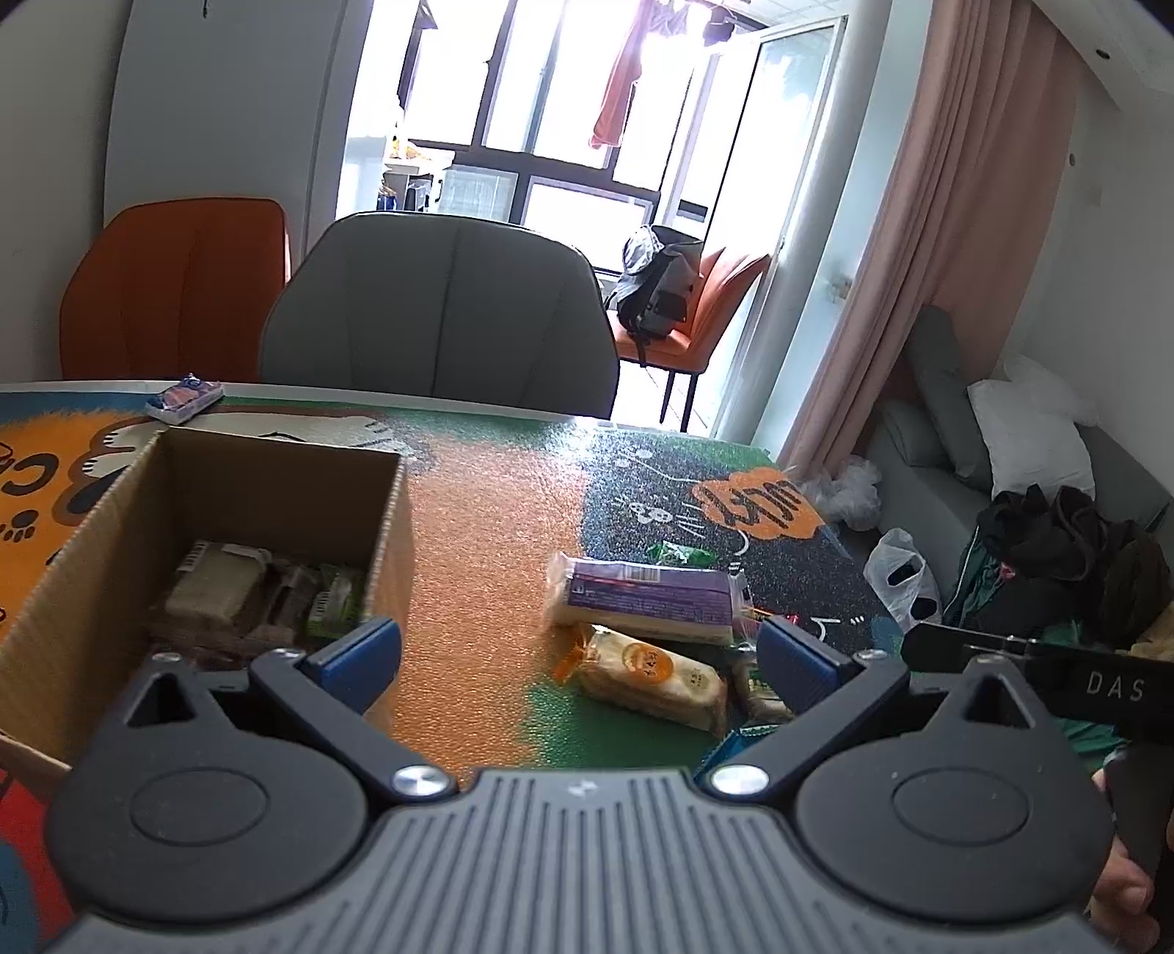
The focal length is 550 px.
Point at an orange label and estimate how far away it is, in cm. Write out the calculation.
Position in the image: (646, 660)
Edges: (623, 651), (671, 675)
Size in pixels = sqrt((671 - 623)^2 + (675 - 651)^2) = 54 px
Actual size: about 3.1 cm
Distance = focal length * actual size / size in pixels = 550 * 3.1 / 54 = 31.6 cm
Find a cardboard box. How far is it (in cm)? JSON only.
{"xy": [307, 501], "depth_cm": 27.8}
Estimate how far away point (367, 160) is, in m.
0.93
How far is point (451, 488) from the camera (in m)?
0.44
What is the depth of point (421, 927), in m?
0.04
